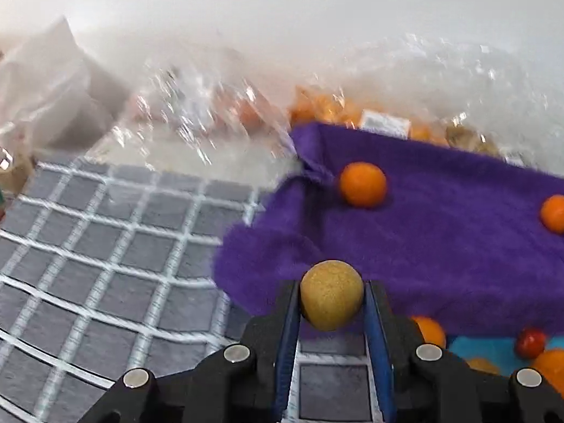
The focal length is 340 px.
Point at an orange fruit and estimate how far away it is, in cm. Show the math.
Pixel: (361, 182)
Edge pixels: (362, 162), (362, 207)
Size in the image = 207 - 162 = 45 px
Actual size ≈ 3.8 cm
Distance = focal length · actual size / size in the image = 340 · 3.8 / 45 = 28.7 cm
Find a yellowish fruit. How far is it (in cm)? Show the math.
Pixel: (331, 287)
Edge pixels: (331, 260), (331, 330)
Size in the image = 330 - 260 = 70 px
Actual size ≈ 2.5 cm
Distance = focal length · actual size / size in the image = 340 · 2.5 / 70 = 12.1 cm
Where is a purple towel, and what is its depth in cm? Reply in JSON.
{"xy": [461, 250], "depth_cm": 25.3}
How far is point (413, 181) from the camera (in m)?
0.332
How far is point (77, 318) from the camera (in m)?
0.143
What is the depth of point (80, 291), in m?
0.158
